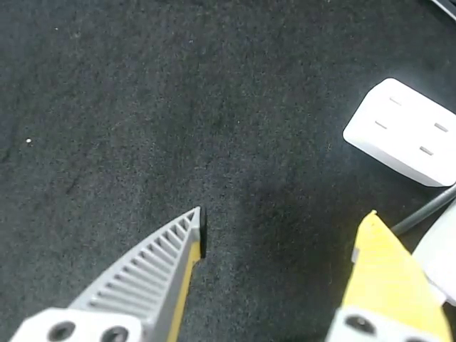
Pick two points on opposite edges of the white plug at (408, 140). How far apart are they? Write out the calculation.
True size ≈ 3.3 cm
Edges: (392, 168), (432, 101)
Size in pixels = sqrt((432 - 392)^2 + (168 - 101)^2) = 78 px
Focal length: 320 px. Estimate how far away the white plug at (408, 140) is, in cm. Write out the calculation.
Distance from the camera = focal length * true size / size in pixels = 320 * 3.3 / 78 = 13.5 cm
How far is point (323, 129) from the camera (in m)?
0.161
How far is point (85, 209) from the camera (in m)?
0.169
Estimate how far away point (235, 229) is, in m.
0.162
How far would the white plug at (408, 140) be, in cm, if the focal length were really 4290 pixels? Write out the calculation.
Distance from the camera = focal length * true size / size in pixels = 4290 * 3.3 / 78 = 181.5 cm
